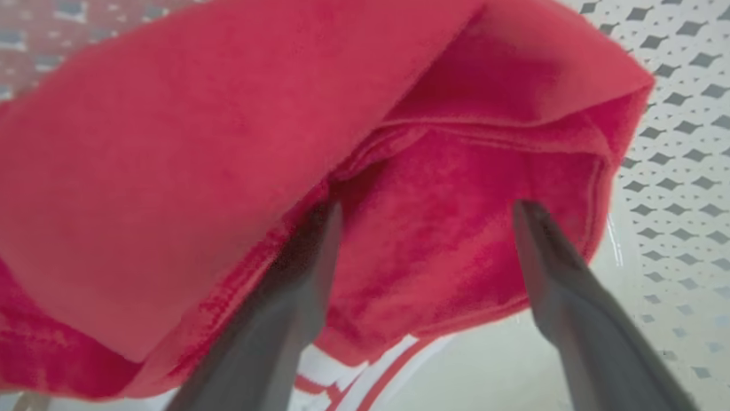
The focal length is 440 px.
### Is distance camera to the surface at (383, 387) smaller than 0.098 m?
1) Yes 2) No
2)

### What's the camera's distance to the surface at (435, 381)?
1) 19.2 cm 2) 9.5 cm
1)

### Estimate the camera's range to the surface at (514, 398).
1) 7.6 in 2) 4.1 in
1)

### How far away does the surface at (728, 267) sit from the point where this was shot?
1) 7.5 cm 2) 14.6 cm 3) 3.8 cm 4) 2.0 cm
2)

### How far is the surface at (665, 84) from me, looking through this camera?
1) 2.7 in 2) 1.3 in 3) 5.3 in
3)

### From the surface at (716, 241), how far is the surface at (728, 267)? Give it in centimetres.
1.1 cm.

